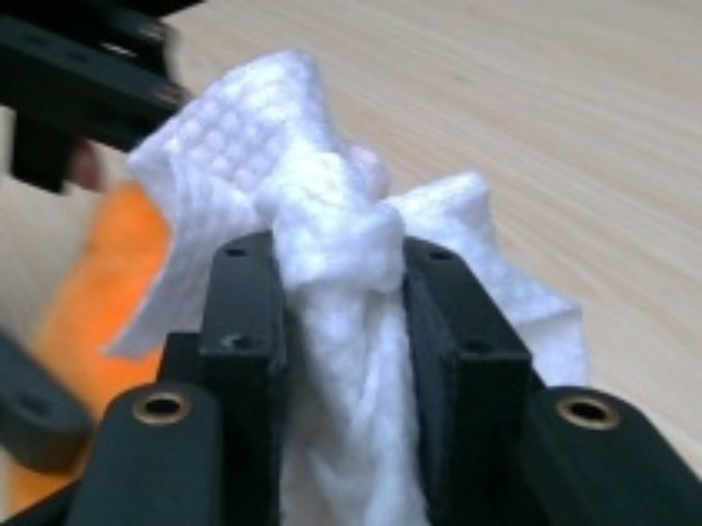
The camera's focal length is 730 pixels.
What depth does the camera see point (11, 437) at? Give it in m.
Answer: 0.117 m
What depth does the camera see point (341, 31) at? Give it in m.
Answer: 0.468 m
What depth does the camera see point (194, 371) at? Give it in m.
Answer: 0.081 m
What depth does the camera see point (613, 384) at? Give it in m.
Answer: 0.245 m
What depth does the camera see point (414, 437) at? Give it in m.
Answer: 0.085 m
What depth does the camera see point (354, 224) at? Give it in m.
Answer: 0.091 m
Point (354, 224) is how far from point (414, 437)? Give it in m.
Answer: 0.026 m
